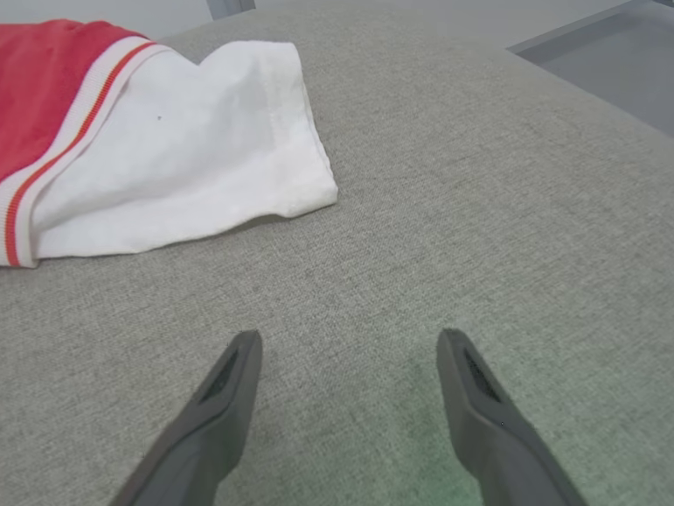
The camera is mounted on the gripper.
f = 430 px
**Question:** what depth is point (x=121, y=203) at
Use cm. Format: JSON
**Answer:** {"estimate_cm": 16.6}

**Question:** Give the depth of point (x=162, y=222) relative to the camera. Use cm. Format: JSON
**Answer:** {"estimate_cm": 16.3}

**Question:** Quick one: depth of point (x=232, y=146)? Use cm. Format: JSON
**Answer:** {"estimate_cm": 17.2}

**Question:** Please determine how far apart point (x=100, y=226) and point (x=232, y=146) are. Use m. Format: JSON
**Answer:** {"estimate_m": 0.059}

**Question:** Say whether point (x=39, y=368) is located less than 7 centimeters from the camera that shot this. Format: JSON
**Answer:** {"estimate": false}

